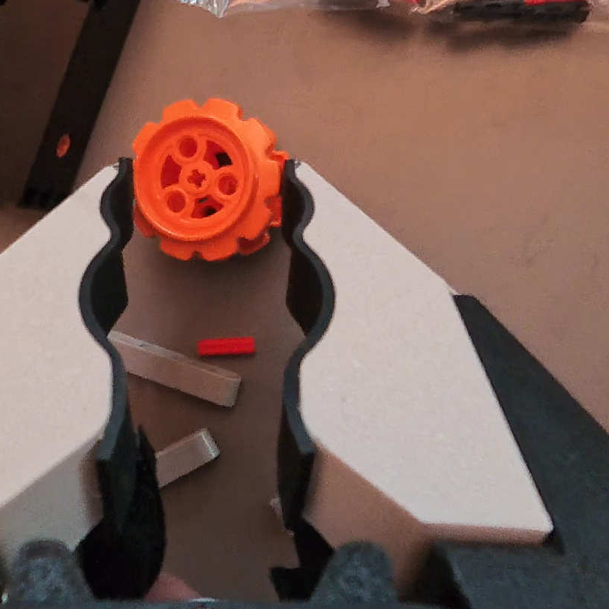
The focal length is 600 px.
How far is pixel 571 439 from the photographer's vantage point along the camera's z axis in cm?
7.9

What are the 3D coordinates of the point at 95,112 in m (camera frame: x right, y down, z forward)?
(-0.063, -0.058, 0.168)

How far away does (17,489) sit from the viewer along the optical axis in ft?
0.210

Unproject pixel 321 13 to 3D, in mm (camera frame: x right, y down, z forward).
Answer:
(4, -81, 160)

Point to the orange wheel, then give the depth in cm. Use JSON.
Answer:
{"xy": [203, 181], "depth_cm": 14.5}

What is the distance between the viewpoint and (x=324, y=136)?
163 mm

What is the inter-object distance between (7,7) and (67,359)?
12.1 centimetres

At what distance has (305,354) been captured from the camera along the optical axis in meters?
0.085

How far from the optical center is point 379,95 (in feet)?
0.527

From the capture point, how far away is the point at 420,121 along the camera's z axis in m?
0.160

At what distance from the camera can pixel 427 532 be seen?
68mm

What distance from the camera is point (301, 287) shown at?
0.106m
